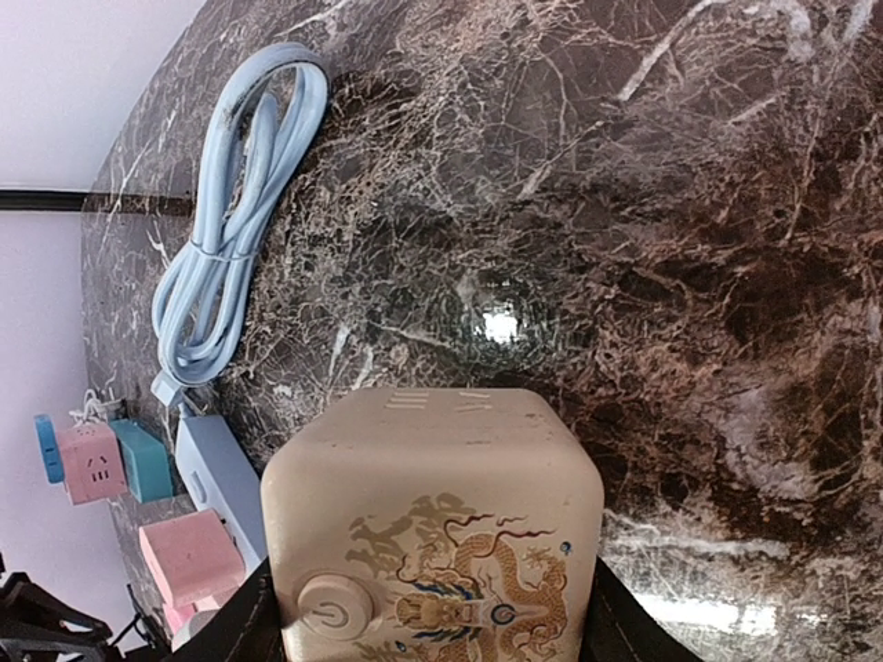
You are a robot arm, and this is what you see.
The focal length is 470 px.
[INFO] gripper move toward the beige cube at (435, 524): 0.1 centimeters to the right / 3.2 centimeters up / 1.3 centimeters back
[INFO] TCP to the teal cube at (140, 459) along tool axis: 19.2 centimeters
[INFO] left/right shift for the teal cube at (140, 459): 24.1 centimeters to the left
